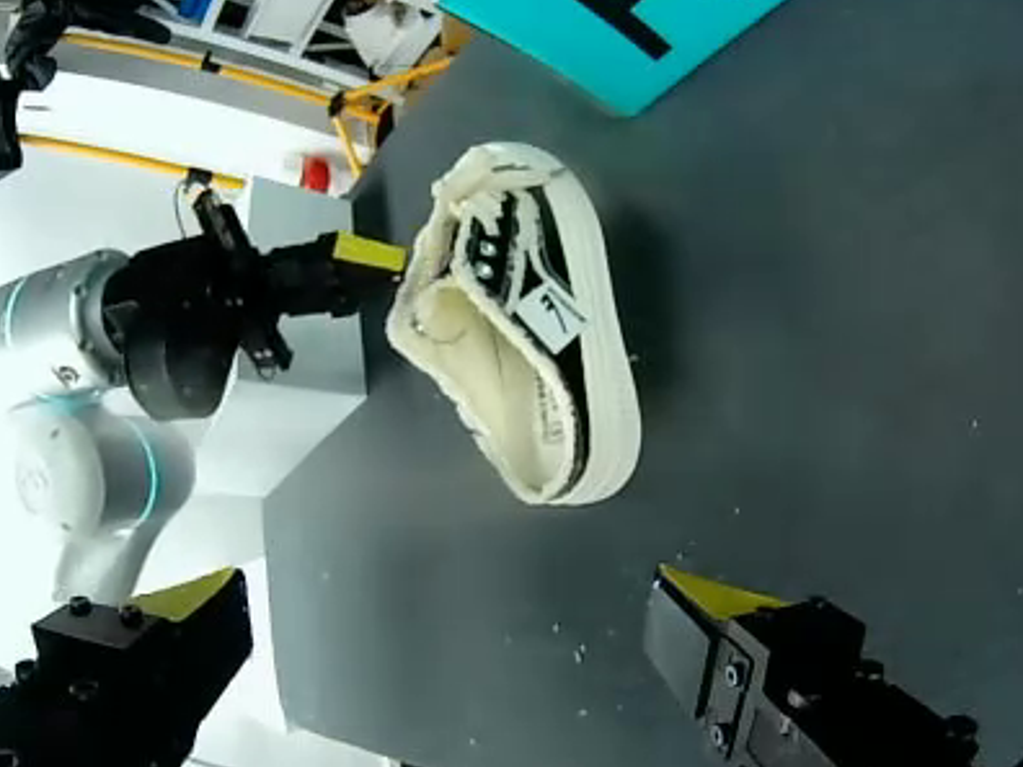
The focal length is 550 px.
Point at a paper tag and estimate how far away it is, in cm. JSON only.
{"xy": [543, 311], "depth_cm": 28.6}
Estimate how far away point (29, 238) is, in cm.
144.0
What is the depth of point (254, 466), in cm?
69.4
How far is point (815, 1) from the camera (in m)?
0.195
